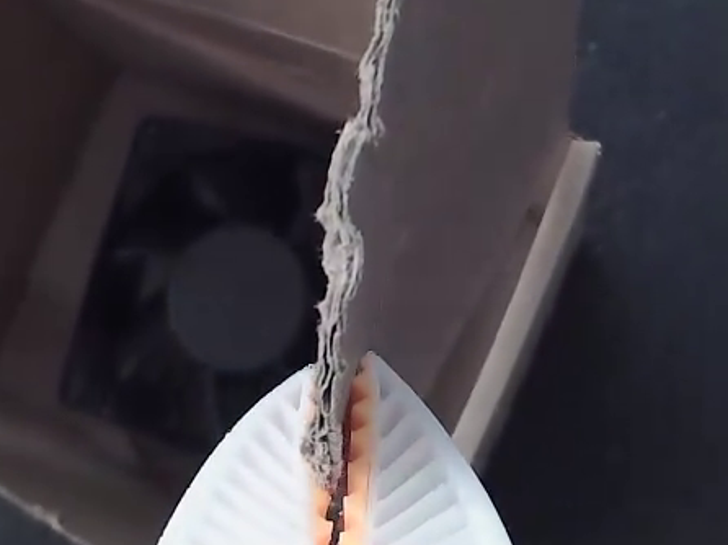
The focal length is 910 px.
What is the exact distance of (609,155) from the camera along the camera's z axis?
0.880 ft

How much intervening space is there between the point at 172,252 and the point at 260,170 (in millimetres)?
38

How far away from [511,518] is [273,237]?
0.367 ft

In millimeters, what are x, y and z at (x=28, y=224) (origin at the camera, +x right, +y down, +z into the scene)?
(-111, -15, 281)

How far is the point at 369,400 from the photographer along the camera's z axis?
130 mm

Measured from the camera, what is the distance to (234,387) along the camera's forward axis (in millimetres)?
270

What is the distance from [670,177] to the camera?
0.263 metres

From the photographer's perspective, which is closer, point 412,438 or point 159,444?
point 412,438

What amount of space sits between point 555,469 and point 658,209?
0.277 ft

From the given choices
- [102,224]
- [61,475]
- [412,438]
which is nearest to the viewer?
[412,438]

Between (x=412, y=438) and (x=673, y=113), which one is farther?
(x=673, y=113)

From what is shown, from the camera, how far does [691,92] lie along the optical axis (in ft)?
0.875

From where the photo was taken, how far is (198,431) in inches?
10.67

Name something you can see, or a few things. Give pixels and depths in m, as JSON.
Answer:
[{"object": "fan", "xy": [219, 296], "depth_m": 0.274}]

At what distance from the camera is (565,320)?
10.31 inches

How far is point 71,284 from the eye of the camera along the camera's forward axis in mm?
289

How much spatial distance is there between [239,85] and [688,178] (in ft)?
0.460

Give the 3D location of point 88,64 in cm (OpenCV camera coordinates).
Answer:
(-9.1, -6.9, 28.0)
